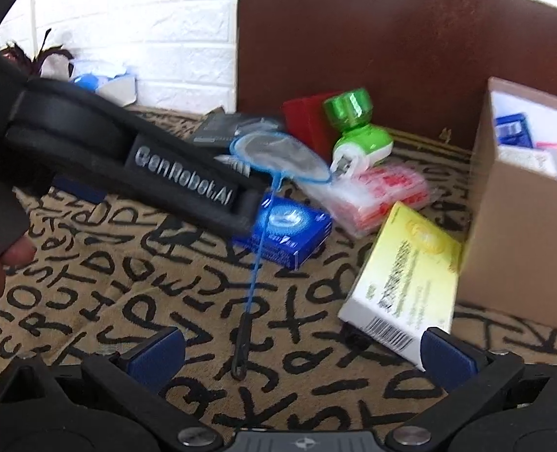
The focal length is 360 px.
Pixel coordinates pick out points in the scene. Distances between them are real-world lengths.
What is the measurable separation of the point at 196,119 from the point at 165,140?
1.643 feet

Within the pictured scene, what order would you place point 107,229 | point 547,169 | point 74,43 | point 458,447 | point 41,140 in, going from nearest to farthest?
1. point 458,447
2. point 41,140
3. point 547,169
4. point 107,229
5. point 74,43

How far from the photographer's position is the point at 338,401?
0.19 metres

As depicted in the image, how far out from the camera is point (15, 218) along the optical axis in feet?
0.39

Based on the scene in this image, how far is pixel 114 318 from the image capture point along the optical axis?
0.779 feet

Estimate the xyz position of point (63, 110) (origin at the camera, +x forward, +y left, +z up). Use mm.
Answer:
(85, 60, 32)

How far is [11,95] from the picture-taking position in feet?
0.26

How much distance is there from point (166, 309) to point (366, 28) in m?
0.41

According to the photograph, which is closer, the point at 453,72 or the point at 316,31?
the point at 453,72

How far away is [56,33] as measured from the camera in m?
0.71

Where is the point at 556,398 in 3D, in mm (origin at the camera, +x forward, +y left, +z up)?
(54, -58, -36)

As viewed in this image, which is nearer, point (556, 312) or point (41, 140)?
point (41, 140)

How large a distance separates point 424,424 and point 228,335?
0.605 feet

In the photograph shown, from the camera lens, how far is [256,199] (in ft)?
0.43

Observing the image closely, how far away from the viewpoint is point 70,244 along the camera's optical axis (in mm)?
310

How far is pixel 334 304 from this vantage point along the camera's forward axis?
9.81 inches

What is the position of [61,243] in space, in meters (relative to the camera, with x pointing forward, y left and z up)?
(0.310, 0.211, -0.015)

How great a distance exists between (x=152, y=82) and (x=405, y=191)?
1.821 feet

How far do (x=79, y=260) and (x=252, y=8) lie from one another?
16.89 inches

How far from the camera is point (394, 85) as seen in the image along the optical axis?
1.462 ft

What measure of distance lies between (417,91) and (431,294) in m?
0.32

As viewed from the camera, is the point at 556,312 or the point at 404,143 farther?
the point at 404,143

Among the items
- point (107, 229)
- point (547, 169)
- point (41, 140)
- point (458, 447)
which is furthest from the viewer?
point (107, 229)
